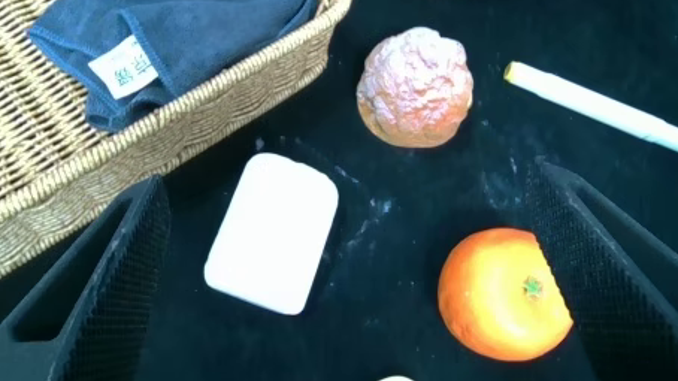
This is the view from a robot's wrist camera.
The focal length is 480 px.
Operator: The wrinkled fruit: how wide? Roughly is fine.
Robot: 7 cm
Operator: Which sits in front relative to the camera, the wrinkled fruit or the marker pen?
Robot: The wrinkled fruit
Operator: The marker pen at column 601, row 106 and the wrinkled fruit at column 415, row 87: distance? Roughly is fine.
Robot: 17 cm
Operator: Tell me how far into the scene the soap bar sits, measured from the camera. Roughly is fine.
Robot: 27 cm
